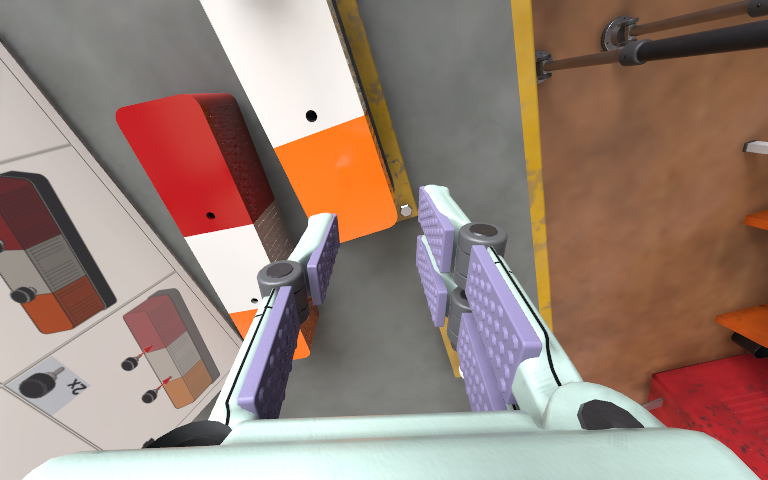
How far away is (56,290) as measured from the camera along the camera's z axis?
23.0cm

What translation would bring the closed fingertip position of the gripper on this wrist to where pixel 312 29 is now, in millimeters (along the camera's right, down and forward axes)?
(-34, -109, 15)

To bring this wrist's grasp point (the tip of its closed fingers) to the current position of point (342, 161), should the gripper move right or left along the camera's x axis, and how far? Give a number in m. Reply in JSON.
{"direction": "left", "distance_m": 0.023}

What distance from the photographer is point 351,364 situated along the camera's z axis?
0.391 meters

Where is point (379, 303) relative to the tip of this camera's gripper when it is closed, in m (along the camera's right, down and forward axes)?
(-0.003, 0.073, 0.213)

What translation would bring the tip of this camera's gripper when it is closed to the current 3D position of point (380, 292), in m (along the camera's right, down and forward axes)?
(-0.002, 0.059, 0.205)

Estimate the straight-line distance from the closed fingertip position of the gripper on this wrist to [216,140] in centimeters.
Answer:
15.0

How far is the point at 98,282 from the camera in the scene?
0.250 meters

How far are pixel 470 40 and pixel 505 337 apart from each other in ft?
0.801

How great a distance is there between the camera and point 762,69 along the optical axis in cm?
97.4

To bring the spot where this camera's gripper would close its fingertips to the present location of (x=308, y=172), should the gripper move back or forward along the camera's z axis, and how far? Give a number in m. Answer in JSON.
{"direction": "forward", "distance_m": 0.049}

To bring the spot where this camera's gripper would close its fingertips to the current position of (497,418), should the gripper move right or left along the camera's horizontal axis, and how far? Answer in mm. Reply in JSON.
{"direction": "right", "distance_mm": 19}

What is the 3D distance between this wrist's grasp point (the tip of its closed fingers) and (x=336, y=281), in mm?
207

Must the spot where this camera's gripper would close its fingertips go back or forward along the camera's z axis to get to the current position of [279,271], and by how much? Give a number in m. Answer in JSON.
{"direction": "back", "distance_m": 0.036}

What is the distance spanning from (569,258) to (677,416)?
1216 mm

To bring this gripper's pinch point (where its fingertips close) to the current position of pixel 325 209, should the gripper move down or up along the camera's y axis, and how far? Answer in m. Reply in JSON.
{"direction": "up", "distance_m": 0.023}

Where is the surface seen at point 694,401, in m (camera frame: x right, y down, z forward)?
(1.655, 0.861, 1.530)

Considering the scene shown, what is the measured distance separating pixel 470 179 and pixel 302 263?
215 millimetres

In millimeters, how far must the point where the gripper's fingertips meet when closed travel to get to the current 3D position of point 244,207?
141

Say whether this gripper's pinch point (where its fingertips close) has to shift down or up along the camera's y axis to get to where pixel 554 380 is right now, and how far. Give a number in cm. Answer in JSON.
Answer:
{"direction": "down", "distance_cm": 2.2}
